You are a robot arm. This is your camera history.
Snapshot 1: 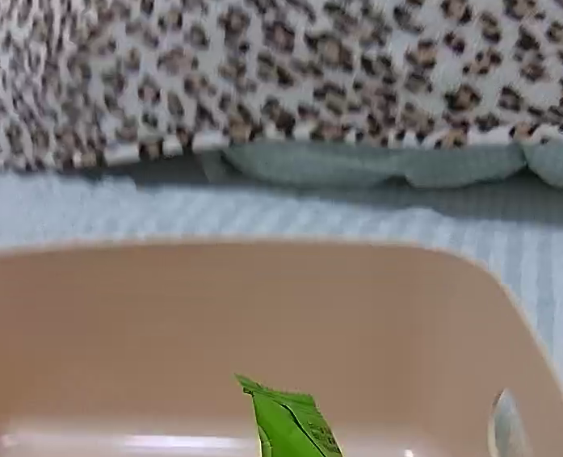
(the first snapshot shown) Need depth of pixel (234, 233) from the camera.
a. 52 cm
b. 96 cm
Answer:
a
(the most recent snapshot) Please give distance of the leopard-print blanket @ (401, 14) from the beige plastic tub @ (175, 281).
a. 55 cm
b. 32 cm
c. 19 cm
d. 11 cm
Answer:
b
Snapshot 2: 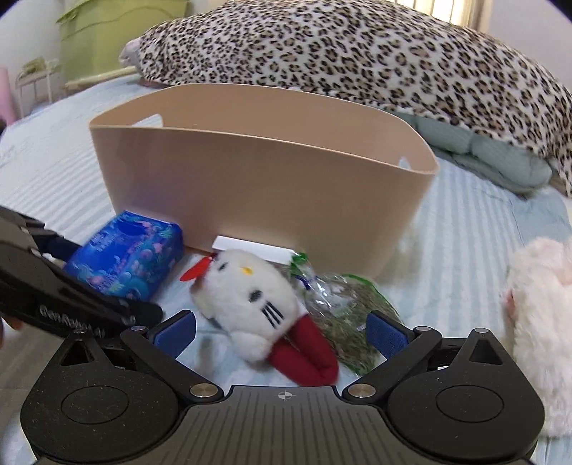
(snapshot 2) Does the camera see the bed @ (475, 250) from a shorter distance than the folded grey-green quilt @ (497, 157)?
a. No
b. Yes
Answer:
b
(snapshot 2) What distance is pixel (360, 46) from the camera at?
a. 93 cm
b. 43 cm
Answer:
b
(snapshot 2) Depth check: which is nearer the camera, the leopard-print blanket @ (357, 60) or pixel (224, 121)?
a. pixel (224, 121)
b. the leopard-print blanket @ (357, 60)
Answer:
a
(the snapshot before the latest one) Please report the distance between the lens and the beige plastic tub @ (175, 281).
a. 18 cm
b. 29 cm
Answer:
b
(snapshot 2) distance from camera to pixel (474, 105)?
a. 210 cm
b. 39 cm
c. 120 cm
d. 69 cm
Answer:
b
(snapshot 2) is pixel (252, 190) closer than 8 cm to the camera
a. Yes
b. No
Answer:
b
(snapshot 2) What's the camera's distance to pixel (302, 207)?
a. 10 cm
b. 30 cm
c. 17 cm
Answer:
c
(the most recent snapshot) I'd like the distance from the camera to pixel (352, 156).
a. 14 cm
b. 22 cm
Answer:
a
